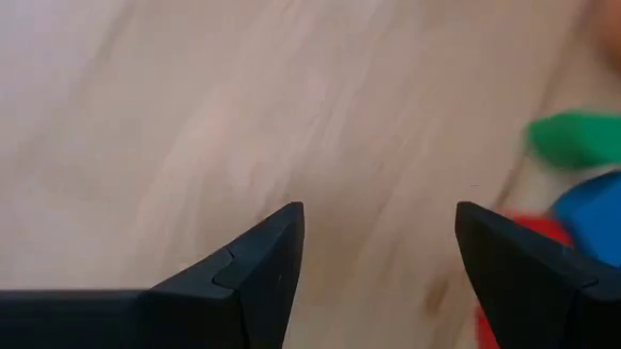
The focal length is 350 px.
If we drive the gripper forward 20 millimeters, do the fingertips go past the point where they'd be even with the blue block near <616, 215>? Answer yes or no. no
Judging by the photo, are the gripper fingertips left of the green block near <588, 138> or right of it? left
i want the blue block near <616, 215> where the green block near <588, 138> is. how far left/right, up/down and forward/back in camera terms? left 14 millimeters / up 33 millimeters / back 2 millimeters
